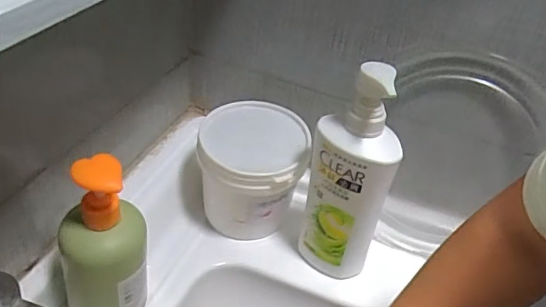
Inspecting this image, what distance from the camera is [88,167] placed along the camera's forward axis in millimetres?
389

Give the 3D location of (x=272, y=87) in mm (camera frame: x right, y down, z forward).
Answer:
(0, -82, 621)

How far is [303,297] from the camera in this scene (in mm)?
571

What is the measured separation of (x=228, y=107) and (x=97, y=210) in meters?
0.229

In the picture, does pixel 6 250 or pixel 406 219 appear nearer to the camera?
pixel 6 250

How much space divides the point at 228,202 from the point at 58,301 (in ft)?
0.639

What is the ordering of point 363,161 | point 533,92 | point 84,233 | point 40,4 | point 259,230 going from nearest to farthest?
point 40,4 < point 84,233 < point 363,161 < point 533,92 < point 259,230

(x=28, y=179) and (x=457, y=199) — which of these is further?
(x=457, y=199)

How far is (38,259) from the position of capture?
0.479 m

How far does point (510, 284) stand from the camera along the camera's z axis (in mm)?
369

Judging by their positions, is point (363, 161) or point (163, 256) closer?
point (363, 161)

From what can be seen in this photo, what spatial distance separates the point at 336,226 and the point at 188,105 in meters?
0.282

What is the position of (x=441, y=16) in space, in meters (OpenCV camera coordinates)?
(0.174, -0.141, 0.520)

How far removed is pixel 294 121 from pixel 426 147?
0.511 feet

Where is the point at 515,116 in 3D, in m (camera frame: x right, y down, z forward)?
(0.260, -0.040, 0.539)

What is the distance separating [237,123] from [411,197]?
0.229 m

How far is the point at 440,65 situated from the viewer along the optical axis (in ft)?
1.764

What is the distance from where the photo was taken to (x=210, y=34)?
594 millimetres

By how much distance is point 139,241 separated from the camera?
43.9 centimetres

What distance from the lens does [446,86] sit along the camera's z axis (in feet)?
1.793

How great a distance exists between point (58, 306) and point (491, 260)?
15.08 inches

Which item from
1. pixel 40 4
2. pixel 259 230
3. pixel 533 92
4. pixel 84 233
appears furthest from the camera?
pixel 259 230

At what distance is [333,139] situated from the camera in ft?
1.560
